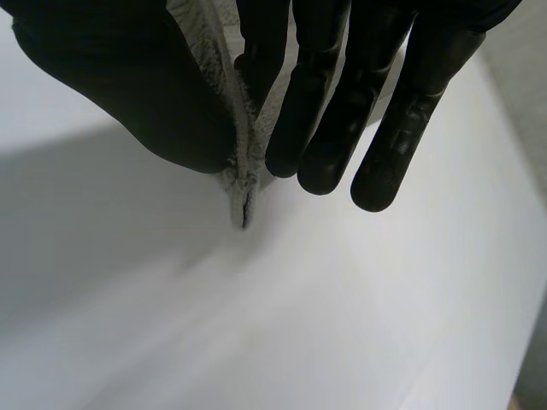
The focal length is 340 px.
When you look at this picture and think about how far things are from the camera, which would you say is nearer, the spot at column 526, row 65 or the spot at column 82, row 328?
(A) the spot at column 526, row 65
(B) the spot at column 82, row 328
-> (B)
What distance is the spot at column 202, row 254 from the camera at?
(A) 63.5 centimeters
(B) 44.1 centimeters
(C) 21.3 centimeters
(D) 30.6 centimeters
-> (C)
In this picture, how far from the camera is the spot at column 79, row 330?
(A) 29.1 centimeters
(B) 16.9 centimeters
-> (B)
